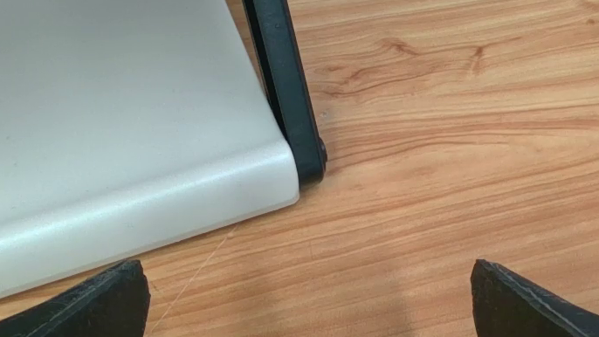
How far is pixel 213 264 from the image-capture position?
22.3cm

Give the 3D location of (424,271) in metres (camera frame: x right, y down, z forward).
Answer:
(0.050, 0.041, 0.223)

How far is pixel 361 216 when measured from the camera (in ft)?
0.772

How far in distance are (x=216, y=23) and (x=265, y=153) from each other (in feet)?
0.243

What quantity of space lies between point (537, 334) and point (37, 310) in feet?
0.313

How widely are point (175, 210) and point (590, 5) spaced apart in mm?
246

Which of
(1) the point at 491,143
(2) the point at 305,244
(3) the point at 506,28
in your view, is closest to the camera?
(2) the point at 305,244

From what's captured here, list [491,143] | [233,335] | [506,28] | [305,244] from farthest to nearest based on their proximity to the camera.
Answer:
[506,28] → [491,143] → [305,244] → [233,335]

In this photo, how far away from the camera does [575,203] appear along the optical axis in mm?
241

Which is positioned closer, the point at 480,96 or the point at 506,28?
the point at 480,96

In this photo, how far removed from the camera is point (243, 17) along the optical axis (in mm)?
270

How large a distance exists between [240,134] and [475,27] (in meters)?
0.146

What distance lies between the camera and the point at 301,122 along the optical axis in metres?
0.223

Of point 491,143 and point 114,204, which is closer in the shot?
point 114,204

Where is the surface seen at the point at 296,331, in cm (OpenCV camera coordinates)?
(-0.1, 6.1, 20.8)

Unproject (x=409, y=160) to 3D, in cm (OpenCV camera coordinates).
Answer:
(4.9, -0.3, 25.1)

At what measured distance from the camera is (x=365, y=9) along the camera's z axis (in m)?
0.300

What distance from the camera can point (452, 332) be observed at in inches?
8.24

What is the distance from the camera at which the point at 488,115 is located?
265 mm

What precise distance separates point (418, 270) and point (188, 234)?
0.093 m

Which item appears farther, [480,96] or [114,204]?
[480,96]

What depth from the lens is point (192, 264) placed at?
223 millimetres

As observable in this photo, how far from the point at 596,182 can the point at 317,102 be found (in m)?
0.131
